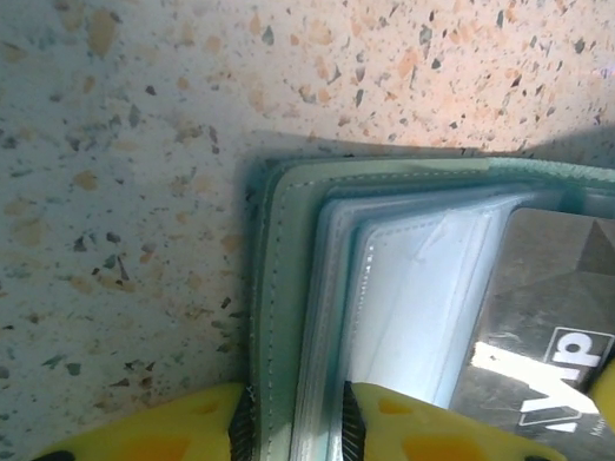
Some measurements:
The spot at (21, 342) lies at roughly 6.7 centimetres from the camera.
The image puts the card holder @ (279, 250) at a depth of 7.9 centimetres.
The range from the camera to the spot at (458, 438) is 6.8 centimetres.
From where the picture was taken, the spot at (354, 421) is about 7.7 centimetres away.
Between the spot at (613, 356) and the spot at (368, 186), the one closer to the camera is the spot at (368, 186).
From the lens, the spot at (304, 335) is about 8.7 centimetres away.
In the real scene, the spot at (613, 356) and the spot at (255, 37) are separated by 11.7 centimetres, point to point.
